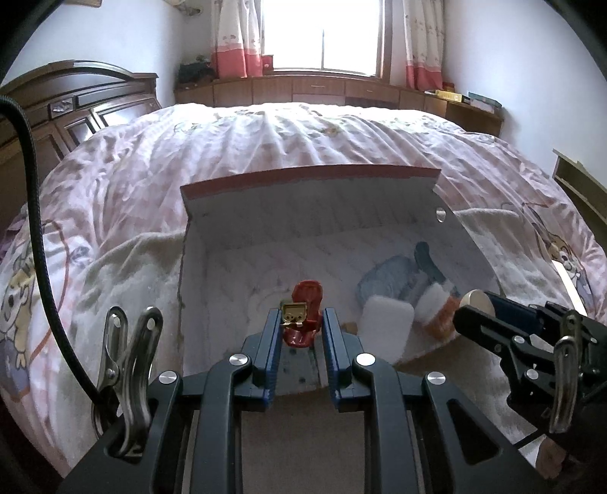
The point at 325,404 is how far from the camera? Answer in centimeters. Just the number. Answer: 15
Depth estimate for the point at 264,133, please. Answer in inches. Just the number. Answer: 17
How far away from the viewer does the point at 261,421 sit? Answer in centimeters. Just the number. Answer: 14
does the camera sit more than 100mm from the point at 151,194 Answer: Yep
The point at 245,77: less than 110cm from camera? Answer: Nope
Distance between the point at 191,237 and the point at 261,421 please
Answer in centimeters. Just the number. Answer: 17
